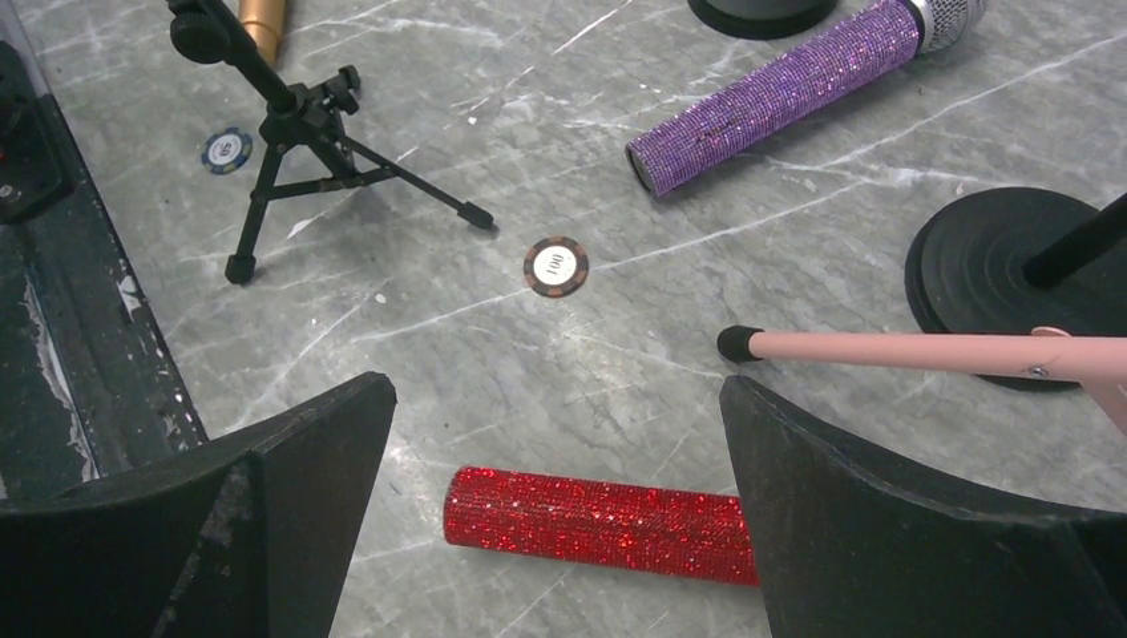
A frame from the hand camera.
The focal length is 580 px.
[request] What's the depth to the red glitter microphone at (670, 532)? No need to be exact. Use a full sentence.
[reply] The depth of the red glitter microphone at (670, 532) is 0.26 m.
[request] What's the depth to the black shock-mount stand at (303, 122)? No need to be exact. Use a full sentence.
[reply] The depth of the black shock-mount stand at (303, 122) is 0.32 m.
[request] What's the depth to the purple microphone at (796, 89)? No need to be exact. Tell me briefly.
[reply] The depth of the purple microphone at (796, 89) is 0.34 m.
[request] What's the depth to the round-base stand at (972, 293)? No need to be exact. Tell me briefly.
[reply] The depth of the round-base stand at (972, 293) is 0.30 m.
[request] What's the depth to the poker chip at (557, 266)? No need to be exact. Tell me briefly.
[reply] The depth of the poker chip at (557, 266) is 0.35 m.
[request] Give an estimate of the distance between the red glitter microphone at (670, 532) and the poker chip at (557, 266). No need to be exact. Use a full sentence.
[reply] The actual distance between the red glitter microphone at (670, 532) and the poker chip at (557, 266) is close to 0.17 m.
